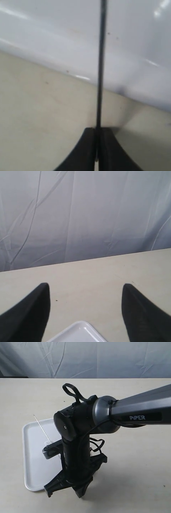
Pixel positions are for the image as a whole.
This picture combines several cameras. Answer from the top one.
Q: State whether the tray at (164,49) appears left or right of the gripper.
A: right
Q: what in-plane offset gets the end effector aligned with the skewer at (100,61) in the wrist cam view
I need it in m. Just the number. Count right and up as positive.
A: (0.001, 0.051)
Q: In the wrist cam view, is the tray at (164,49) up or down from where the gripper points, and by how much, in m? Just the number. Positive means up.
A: 0.057
